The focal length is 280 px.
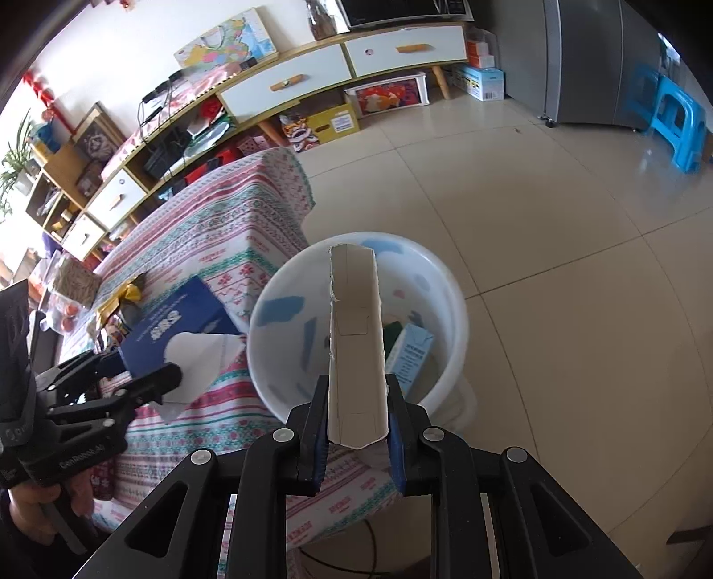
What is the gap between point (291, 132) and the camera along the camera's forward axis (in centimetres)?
84.7

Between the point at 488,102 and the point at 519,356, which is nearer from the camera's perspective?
the point at 519,356

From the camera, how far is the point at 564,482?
31.7cm

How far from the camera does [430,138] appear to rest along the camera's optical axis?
0.779 m

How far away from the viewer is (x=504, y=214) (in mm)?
579

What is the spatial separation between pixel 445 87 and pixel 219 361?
1289mm

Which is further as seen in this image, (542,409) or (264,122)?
(264,122)

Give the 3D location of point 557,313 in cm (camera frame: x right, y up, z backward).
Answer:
(40.3, 0.1, -45.2)

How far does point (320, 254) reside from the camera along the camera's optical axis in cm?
26.3

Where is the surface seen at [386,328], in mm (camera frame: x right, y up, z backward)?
(38, -20, -372)

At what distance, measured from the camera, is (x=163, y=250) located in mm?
345

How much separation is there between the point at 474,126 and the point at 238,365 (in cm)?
104.8

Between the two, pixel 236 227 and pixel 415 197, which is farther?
pixel 415 197

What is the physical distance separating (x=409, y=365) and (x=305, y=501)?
18.0 centimetres

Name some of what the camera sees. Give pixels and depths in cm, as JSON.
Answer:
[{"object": "flattened blue carton", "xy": [186, 320], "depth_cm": 16.4}, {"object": "white bin", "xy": [450, 285], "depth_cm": 21.0}]

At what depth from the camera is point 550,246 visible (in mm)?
512

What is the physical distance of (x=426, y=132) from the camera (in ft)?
2.625

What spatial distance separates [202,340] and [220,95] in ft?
3.444
